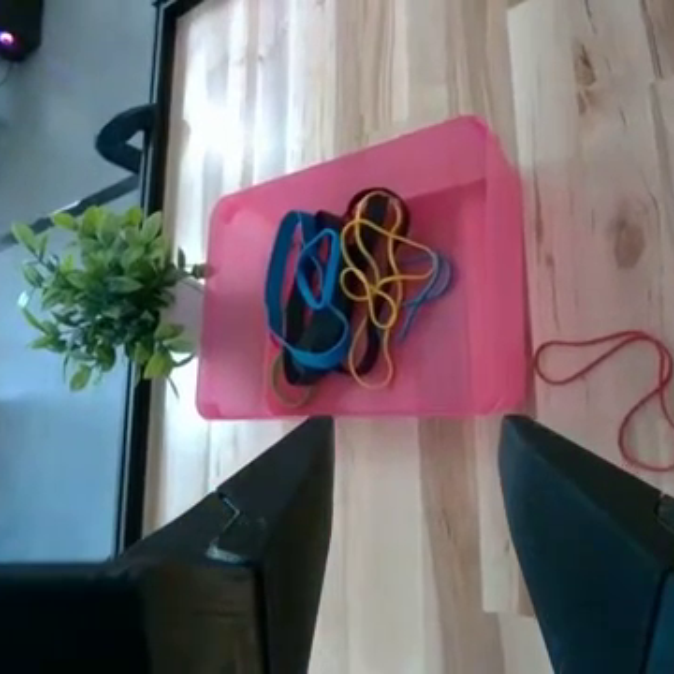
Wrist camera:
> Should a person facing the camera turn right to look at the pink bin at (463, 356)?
No.
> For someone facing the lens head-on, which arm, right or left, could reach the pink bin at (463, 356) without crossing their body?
Left.
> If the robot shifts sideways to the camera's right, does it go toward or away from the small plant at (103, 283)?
Away from.
